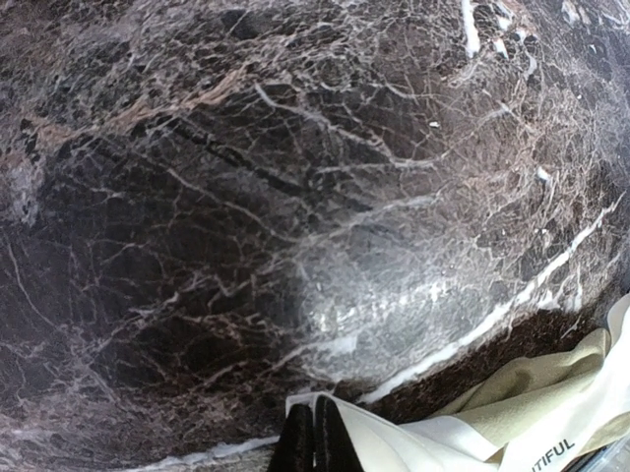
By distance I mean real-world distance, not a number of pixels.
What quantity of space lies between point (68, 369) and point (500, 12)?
17.8 centimetres

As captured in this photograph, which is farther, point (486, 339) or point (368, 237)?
point (486, 339)

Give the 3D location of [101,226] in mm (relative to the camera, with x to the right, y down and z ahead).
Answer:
(-49, -3, 71)

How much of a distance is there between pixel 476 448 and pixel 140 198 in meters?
0.127

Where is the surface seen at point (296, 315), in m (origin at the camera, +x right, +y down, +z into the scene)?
(-0.003, 0.021, 0.088)

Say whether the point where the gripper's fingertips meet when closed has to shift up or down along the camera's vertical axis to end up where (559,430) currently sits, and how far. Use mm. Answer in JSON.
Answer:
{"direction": "down", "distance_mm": 36}

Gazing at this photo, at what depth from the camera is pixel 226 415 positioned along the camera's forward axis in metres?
0.089

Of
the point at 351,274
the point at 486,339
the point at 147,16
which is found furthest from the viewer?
the point at 486,339

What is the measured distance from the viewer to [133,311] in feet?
0.251

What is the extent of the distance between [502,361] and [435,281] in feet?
0.192

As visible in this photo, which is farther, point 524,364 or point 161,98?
point 524,364

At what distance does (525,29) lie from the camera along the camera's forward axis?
3.51 inches

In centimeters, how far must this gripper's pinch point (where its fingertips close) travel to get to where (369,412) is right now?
2.2

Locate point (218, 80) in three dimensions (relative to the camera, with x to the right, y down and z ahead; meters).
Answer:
(-0.021, -0.037, 0.071)

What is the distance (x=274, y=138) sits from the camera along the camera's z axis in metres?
0.077

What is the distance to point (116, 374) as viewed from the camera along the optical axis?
0.256 feet

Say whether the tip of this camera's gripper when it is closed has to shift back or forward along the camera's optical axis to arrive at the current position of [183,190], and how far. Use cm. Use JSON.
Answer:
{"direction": "back", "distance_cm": 1.8}

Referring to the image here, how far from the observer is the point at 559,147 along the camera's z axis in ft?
0.337

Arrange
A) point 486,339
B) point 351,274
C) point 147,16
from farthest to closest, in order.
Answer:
point 486,339 > point 351,274 > point 147,16

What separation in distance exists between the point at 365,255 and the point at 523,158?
0.068 meters

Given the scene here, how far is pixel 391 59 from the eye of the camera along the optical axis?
8.0cm

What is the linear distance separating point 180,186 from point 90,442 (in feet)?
0.291

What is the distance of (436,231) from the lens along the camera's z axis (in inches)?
3.69

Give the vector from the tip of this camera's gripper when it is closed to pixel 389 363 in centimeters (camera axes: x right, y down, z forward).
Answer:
(2.4, -1.4, 0.7)

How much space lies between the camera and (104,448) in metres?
0.081

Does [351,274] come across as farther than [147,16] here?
Yes

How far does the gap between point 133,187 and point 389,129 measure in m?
0.065
